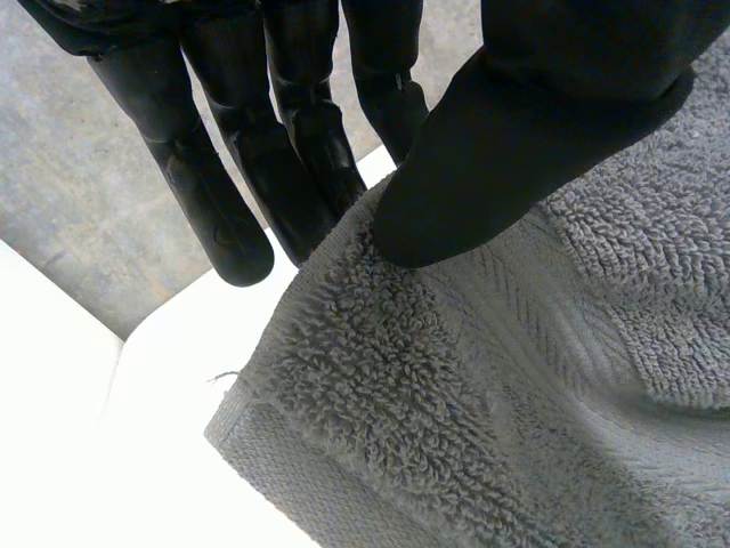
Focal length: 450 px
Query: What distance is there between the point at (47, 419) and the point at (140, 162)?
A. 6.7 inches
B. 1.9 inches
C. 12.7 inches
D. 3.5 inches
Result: C
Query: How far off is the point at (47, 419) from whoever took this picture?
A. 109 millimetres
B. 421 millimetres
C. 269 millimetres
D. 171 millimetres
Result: B
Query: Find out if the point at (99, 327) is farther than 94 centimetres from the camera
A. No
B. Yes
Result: A
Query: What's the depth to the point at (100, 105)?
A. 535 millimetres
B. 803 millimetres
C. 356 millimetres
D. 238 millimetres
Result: A
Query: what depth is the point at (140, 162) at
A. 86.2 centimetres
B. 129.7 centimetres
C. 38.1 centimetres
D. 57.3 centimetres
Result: D
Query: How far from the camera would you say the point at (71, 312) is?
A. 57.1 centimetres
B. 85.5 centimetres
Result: A
